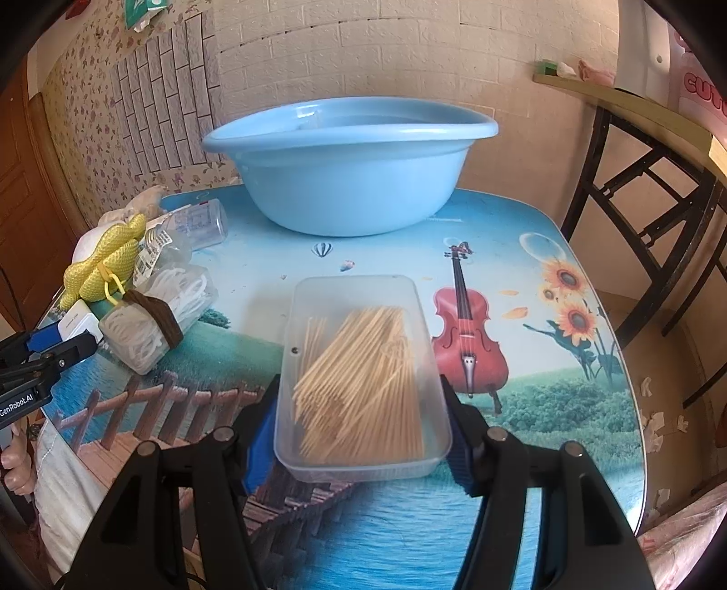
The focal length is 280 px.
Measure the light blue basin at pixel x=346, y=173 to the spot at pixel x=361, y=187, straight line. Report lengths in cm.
1.5 cm
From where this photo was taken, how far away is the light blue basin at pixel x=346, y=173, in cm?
15.2 cm
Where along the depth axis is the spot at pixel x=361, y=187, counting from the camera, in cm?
16.4 cm
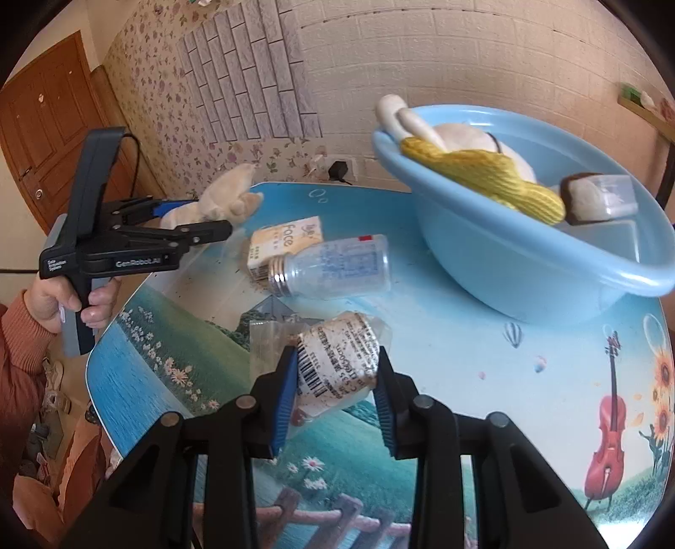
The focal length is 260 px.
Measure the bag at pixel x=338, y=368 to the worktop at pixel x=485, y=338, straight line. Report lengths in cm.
10.2 cm
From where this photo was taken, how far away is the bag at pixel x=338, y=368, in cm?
10.3 cm
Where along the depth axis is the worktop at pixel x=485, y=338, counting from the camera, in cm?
14.2 cm
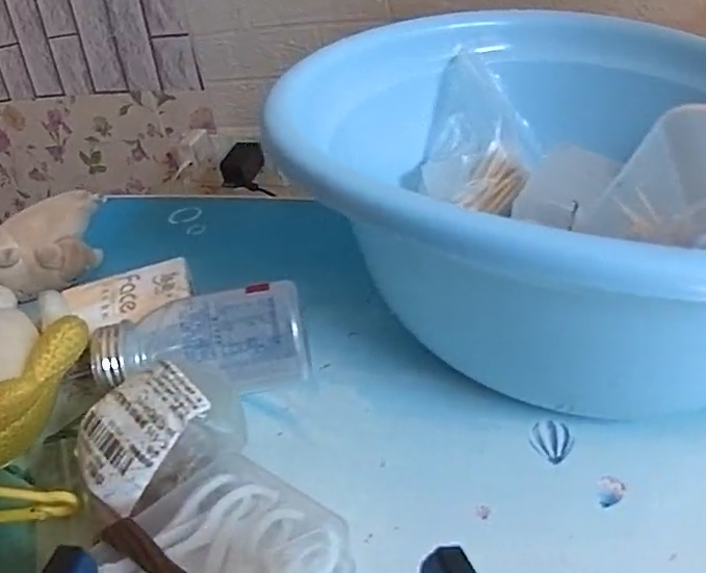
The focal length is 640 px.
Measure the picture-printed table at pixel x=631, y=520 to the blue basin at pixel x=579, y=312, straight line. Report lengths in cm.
7.3 cm
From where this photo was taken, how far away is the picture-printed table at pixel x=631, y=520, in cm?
18.0 cm
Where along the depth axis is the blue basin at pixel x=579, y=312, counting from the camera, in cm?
16.5 cm
